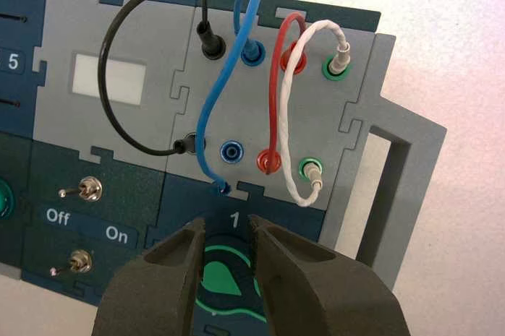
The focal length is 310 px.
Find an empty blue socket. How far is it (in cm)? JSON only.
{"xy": [231, 150], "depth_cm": 18.2}
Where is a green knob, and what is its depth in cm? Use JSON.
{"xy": [219, 278], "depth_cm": 17.4}
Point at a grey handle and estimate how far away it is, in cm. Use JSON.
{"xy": [403, 181], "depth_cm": 16.6}
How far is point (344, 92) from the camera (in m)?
0.166
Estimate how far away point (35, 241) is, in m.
0.223
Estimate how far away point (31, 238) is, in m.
0.224
